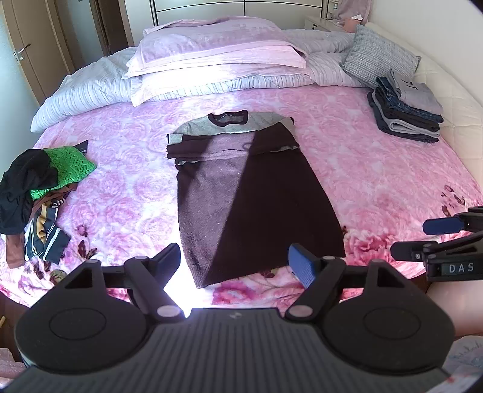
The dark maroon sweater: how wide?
38.8 centimetres.
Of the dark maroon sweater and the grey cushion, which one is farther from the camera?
The grey cushion.
